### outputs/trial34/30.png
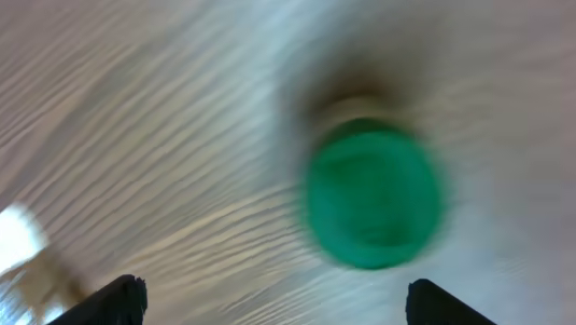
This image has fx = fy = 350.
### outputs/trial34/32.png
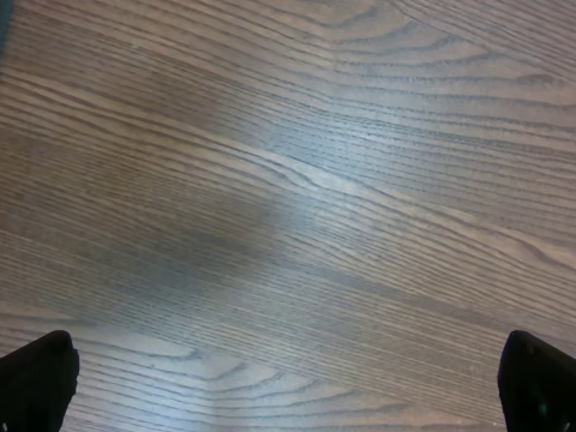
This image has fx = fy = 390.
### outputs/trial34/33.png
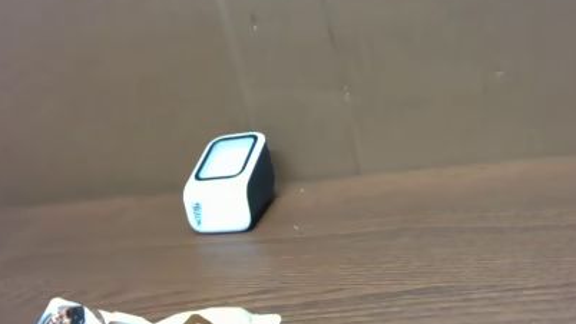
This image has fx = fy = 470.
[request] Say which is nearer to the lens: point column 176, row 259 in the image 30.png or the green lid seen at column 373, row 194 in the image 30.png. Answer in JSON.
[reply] {"answer": "green lid seen at column 373, row 194 in the image 30.png"}
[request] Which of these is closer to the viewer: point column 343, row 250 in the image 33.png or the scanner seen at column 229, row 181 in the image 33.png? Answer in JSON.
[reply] {"answer": "point column 343, row 250 in the image 33.png"}
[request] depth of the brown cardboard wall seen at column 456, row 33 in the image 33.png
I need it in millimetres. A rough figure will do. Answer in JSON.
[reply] {"answer_mm": 538}
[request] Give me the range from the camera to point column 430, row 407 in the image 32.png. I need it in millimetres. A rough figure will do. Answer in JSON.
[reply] {"answer_mm": 333}
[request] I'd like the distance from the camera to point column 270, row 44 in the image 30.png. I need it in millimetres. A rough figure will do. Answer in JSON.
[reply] {"answer_mm": 212}
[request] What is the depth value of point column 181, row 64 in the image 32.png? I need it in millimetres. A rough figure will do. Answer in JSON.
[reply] {"answer_mm": 269}
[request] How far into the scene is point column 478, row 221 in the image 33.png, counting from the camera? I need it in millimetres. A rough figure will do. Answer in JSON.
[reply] {"answer_mm": 460}
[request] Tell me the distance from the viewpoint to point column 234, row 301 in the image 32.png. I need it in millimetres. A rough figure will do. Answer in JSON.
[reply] {"answer_mm": 298}
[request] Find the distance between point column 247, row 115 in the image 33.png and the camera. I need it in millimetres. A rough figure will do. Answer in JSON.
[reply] {"answer_mm": 687}
